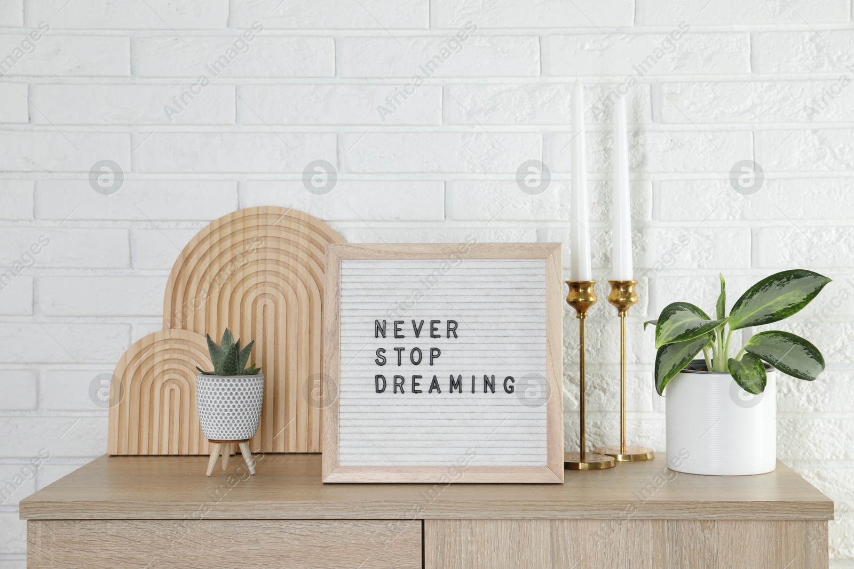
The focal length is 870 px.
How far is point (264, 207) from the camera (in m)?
1.107
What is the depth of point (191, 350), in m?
1.088
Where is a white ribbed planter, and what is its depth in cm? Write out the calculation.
Pixel: (720, 425)
Opposite edges: (666, 405), (776, 445)
Apparent size = √((776 − 666)² + (445 − 405)²) = 117 px
Physical size ≈ 13.0 cm
Depth = focal length × physical size / apparent size = 870 × 13.0 / 117 = 96.7 cm
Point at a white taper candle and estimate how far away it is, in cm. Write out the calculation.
Pixel: (580, 193)
Opposite edges: (576, 78), (580, 279)
Apparent size = √((580 − 576)² + (279 − 78)²) = 201 px
Physical size ≈ 23.8 cm
Depth = focal length × physical size / apparent size = 870 × 23.8 / 201 = 103.0 cm
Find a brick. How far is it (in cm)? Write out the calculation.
Pixel: (666, 249)
Opposite edges: (538, 239), (750, 251)
Apparent size = √((750 − 538)² + (251 − 239)²) = 212 px
Physical size ≈ 26.9 cm
Depth = focal length × physical size / apparent size = 870 × 26.9 / 212 = 110.4 cm
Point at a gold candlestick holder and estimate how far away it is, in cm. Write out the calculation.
Pixel: (580, 306)
Opposite edges: (579, 281), (586, 469)
Apparent size = √((586 − 579)² + (469 − 281)²) = 188 px
Physical size ≈ 22.0 cm
Depth = focal length × physical size / apparent size = 870 × 22.0 / 188 = 101.8 cm
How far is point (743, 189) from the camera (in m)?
1.103
